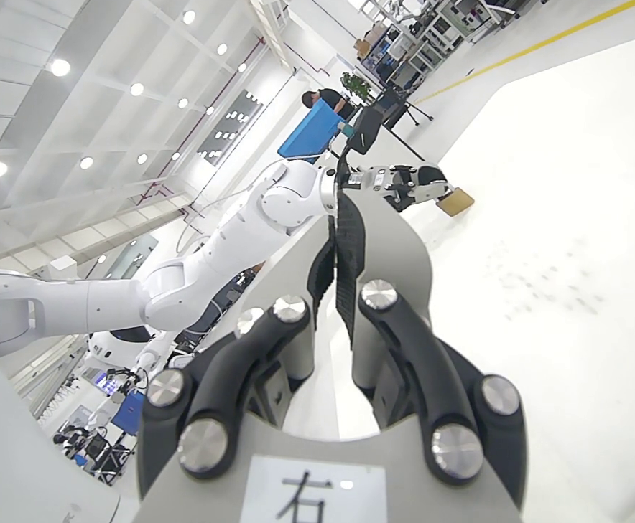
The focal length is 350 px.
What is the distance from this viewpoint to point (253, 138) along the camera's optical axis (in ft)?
21.112

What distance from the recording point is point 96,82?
382.2 centimetres

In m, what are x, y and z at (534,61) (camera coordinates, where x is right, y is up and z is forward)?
(1.779, 1.612, 2.491)

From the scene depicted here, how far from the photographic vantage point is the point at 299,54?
6.121 meters

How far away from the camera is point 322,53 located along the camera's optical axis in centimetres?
603.7

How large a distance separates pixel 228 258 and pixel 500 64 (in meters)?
3.827

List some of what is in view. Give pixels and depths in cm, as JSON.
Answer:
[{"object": "lock", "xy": [455, 201], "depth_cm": 48.3}]

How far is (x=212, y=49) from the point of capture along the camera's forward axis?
5411 mm

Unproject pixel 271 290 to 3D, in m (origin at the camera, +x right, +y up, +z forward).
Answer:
(-0.013, -0.008, 0.101)

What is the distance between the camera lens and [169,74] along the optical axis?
16.063 feet

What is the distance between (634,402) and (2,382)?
586 mm

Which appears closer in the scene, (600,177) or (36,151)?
(600,177)

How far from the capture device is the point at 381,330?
8.6 cm

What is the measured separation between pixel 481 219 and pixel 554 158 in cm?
10.6

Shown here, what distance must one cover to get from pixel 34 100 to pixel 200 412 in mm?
4673

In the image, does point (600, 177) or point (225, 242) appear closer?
point (600, 177)

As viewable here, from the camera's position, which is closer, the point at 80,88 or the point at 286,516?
the point at 286,516

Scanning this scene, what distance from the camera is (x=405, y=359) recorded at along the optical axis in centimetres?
7.8
